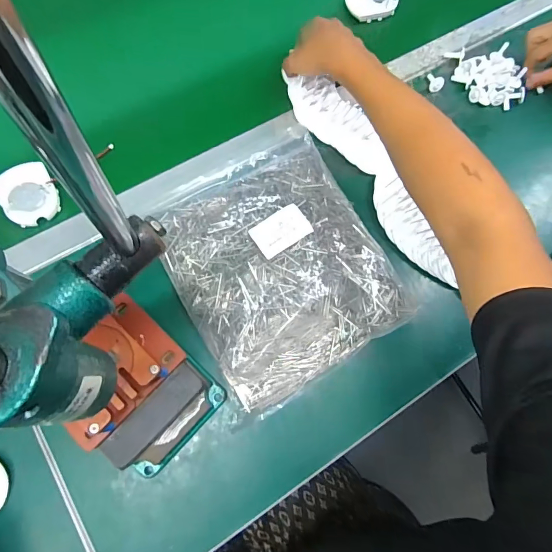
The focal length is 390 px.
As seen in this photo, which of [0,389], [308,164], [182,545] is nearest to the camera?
[0,389]

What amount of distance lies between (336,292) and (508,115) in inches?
14.72

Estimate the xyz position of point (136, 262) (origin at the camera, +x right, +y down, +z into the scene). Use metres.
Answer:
(-0.077, -0.007, 0.215)

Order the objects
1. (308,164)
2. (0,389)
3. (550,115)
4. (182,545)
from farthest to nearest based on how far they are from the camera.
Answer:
(550,115) > (308,164) > (182,545) > (0,389)

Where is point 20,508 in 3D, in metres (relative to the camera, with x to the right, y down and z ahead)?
(-0.238, 0.216, 0.363)

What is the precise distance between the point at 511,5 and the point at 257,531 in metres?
0.852

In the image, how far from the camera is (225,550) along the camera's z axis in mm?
560

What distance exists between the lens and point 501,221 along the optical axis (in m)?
0.297

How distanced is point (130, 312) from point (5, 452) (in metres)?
0.183

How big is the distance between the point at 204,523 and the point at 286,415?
128 millimetres

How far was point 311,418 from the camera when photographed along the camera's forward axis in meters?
0.407

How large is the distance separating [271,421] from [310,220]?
0.215 m

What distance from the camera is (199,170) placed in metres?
0.482

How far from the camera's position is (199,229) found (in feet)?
1.403

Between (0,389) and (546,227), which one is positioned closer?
(0,389)

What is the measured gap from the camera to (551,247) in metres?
0.487

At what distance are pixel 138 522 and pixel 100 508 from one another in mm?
39

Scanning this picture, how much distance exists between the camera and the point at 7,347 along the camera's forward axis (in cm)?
15.8

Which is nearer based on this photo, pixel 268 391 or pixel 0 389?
pixel 0 389

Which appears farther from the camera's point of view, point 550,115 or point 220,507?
point 550,115

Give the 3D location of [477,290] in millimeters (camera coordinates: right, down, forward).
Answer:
(150, 11, 288)

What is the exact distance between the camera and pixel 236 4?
59.8cm

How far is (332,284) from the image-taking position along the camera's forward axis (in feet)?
1.379
